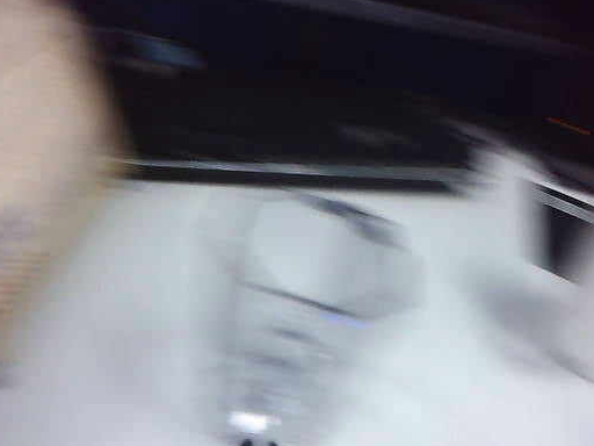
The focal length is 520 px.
The distance between the camera and the spot at pixel (534, 314) comes out to 40.6 cm.
Of the spot at pixel (353, 287) and the spot at pixel (415, 106), the more distant from the viewpoint is the spot at pixel (415, 106).
Taking depth into account, the spot at pixel (415, 106) and the spot at pixel (569, 185) are 24.6 cm apart.
The distance from the camera to the spot at pixel (569, 185) minus the distance to the spot at pixel (223, 426) comes out to 41.3 cm.
Of the spot at pixel (88, 110) and the spot at pixel (359, 73), the one nearer the lens is the spot at pixel (88, 110).
